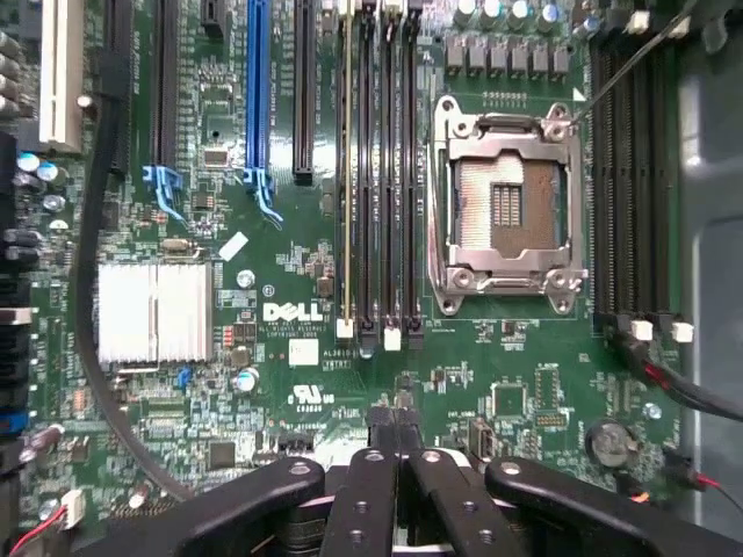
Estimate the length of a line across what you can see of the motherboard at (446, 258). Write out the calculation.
Actual size ~ 30.5 cm
Edges: (29, 264), (675, 255)
Size in the image = sqrt((675 - 29)**2 + (264 - 255)**2) = 646 px
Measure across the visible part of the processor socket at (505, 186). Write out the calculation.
Actual size ~ 8.6 cm
Edges: (505, 115), (507, 295)
Size in the image = sqrt((507 - 505)**2 + (295 - 115)**2) = 180 px
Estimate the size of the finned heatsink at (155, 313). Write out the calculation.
Actual size ~ 4.7 cm
Edges: (99, 313), (210, 313)
Size in the image = 210 - 99 = 111 px
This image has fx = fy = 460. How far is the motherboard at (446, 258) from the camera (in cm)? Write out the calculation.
Depth = focal length * actual size / size in the image = 460 * 30.5 / 646 = 21.7 cm
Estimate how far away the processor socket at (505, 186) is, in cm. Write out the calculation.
Depth = focal length * actual size / size in the image = 460 * 8.6 / 180 = 22.0 cm
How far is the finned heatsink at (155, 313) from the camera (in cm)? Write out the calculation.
Depth = focal length * actual size / size in the image = 460 * 4.7 / 111 = 19.5 cm
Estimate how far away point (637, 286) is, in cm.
22.1
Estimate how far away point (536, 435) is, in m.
0.219
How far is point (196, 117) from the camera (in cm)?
20.7
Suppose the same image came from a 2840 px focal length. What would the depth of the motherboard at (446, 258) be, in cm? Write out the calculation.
Depth = focal length * actual size / size in the image = 2840 * 30.5 / 646 = 134.1 cm
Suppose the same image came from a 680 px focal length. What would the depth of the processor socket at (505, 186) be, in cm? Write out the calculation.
Depth = focal length * actual size / size in the image = 680 * 8.6 / 180 = 32.5 cm
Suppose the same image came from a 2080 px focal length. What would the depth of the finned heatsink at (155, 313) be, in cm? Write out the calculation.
Depth = focal length * actual size / size in the image = 2080 * 4.7 / 111 = 88.1 cm
